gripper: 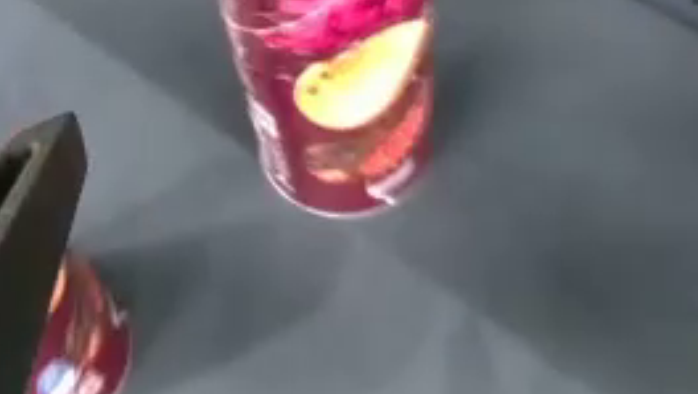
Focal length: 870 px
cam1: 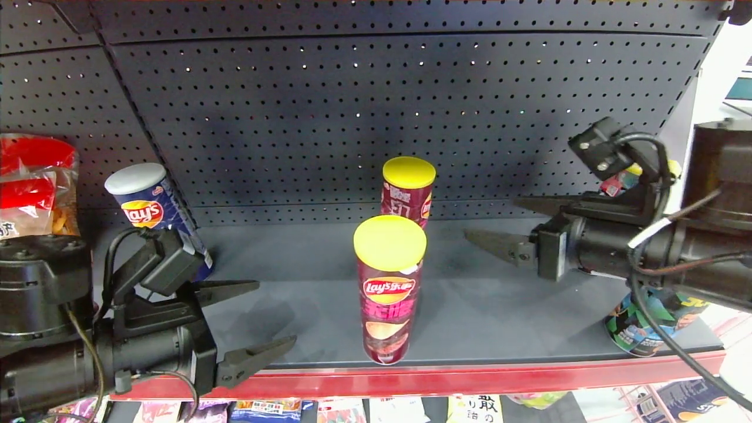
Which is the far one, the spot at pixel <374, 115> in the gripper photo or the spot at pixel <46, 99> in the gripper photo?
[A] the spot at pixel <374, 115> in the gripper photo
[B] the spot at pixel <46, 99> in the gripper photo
B
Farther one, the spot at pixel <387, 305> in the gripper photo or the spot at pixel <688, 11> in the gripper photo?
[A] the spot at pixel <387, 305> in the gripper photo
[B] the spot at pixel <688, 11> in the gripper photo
B
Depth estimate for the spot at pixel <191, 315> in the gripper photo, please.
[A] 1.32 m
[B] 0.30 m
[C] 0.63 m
B
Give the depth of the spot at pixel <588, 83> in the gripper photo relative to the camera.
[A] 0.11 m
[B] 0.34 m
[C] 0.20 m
B
